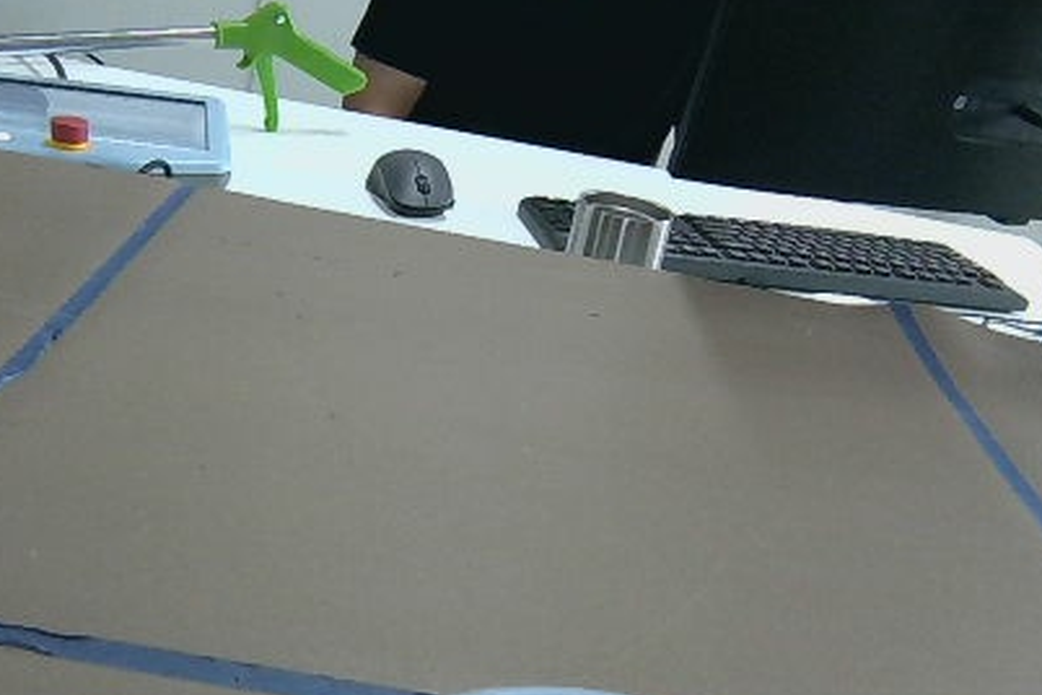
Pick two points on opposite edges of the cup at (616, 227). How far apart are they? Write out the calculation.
Actual span ≈ 5.4 cm
Edges: (574, 219), (666, 237)
Span in pixels = √((666 - 574)² + (237 - 219)²) = 94 px
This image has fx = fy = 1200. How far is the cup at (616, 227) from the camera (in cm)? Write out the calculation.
Depth = focal length × actual span / span in pixels = 1200 × 5.4 / 94 = 68.9 cm
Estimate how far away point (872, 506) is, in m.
0.457
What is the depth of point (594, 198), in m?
0.720
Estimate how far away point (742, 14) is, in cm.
66.6
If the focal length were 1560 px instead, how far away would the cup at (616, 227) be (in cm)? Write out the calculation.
Depth = focal length × actual span / span in pixels = 1560 × 5.4 / 94 = 89.6 cm
